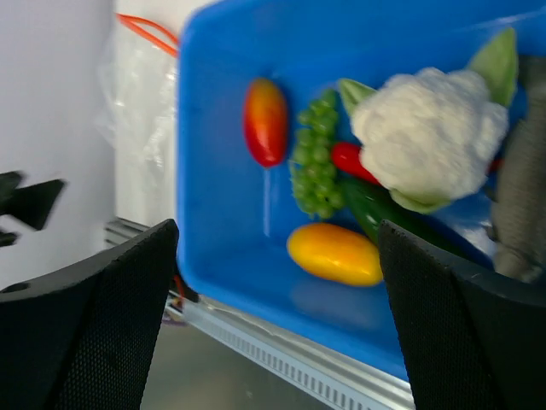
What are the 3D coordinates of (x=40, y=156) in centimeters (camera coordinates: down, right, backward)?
(-8.7, -52.7, -71.0)

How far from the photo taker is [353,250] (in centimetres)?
33.0

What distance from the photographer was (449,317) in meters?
0.088

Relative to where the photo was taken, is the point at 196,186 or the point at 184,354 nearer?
the point at 196,186

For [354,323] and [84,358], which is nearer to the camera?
[84,358]

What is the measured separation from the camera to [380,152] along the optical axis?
0.272 meters

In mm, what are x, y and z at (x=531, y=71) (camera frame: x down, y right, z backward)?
(-98, 196, -263)

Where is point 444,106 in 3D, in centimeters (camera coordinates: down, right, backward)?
(-6.7, 12.0, -24.6)

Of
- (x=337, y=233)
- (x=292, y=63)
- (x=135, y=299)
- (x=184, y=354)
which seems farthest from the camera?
(x=184, y=354)

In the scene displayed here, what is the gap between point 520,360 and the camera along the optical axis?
6.2 centimetres

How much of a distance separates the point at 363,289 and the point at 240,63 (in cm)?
30.0

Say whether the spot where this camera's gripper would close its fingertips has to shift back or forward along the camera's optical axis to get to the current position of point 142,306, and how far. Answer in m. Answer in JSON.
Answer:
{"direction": "back", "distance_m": 0.037}

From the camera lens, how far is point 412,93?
0.255 metres

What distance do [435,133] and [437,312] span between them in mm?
187

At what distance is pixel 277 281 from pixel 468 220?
20.2cm

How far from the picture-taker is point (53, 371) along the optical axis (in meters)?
0.069

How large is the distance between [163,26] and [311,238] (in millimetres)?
536

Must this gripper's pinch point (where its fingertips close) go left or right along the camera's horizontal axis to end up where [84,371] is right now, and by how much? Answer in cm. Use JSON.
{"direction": "left", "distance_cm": 4.8}

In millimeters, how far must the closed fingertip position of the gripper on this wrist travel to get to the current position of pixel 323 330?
159

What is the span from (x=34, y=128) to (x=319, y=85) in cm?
64.6

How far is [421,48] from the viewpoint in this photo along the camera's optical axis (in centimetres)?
32.8

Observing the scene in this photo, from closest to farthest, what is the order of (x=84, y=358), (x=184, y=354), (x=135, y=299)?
(x=84, y=358) → (x=135, y=299) → (x=184, y=354)

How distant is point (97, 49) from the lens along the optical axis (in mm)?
776

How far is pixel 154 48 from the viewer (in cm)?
66.6

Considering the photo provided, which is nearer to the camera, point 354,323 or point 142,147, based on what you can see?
point 354,323

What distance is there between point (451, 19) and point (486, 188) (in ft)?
0.507

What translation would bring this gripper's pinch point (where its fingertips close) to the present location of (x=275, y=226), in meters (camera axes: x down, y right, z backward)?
(0.023, -0.007, -0.311)
